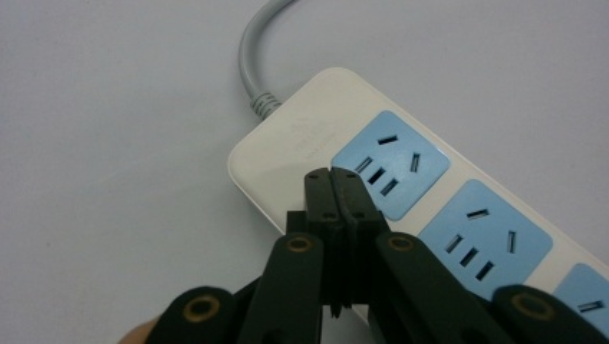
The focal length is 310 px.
[request] Estimate how far from the lens the spot at pixel (186, 189) is.
[reply] 156 mm.
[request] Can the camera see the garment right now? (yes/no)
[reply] No.
[request] What distance separates the spot at pixel (73, 83) from the spot at pixel (180, 263)?
[reply] 131 mm.
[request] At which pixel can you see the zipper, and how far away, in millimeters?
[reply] Not in frame.
[request] Based on this photo, what's the distance between the power strip at (444, 208) and the spot at pixel (437, 177)?
[reply] 12 mm.
